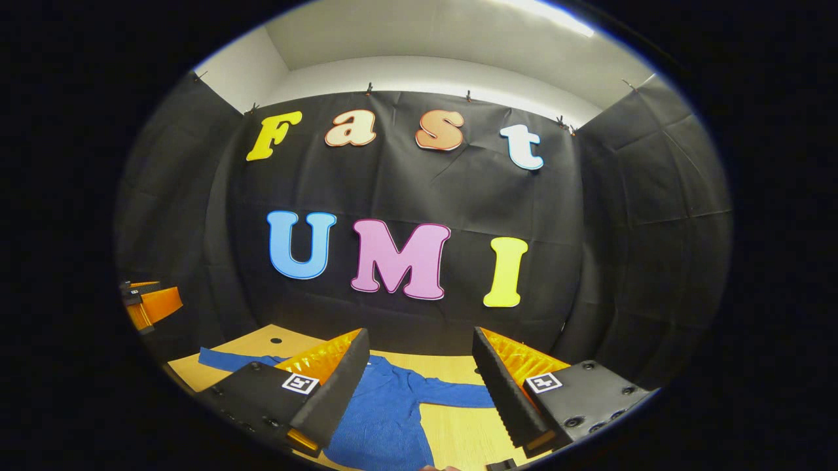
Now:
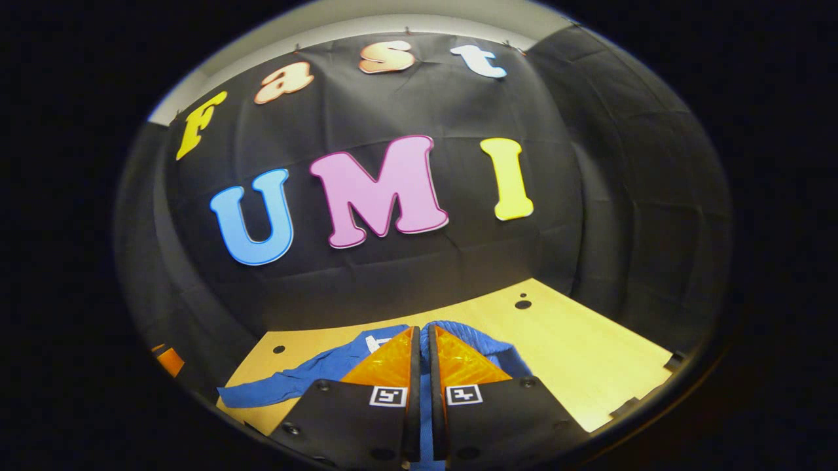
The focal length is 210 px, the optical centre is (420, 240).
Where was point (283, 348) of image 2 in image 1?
[279, 341]
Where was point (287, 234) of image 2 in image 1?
[321, 265]
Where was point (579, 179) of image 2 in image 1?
[577, 279]
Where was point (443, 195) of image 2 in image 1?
[445, 277]
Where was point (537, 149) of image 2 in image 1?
[543, 250]
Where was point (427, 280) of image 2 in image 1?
[412, 334]
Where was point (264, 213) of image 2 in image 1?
[308, 243]
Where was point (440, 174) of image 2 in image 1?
[449, 261]
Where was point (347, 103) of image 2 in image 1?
[398, 178]
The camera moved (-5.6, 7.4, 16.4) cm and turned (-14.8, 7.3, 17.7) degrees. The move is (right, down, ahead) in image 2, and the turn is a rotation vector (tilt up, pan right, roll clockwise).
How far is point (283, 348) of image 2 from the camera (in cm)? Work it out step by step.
Match in image 1: (279, 341)
Lens distortion: too large to triangulate
Depth: about 54.1 cm
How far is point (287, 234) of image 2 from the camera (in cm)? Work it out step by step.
Match in image 1: (321, 265)
Lens distortion: too large to triangulate
Depth: about 54.8 cm
